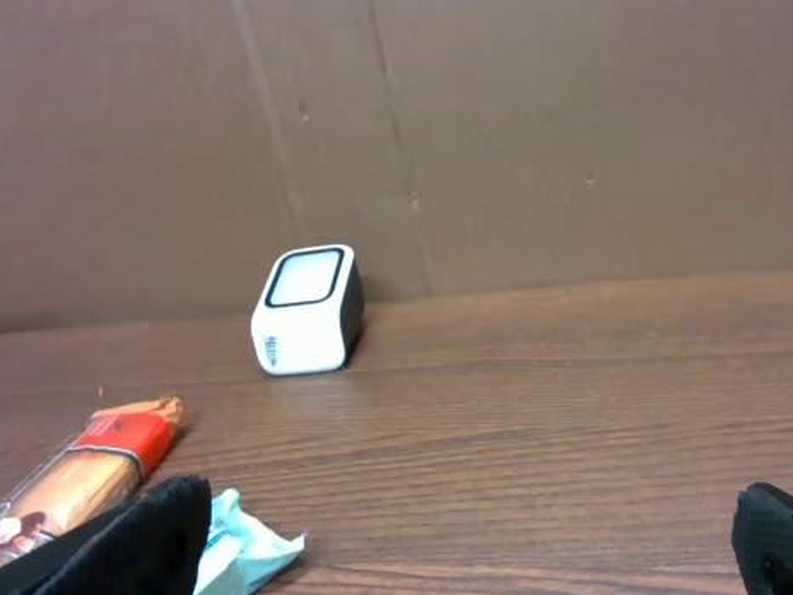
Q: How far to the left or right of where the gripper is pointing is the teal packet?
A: Left 124 mm
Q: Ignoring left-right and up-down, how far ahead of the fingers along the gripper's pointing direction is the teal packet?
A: 145 mm
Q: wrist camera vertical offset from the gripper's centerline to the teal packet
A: Down 177 mm
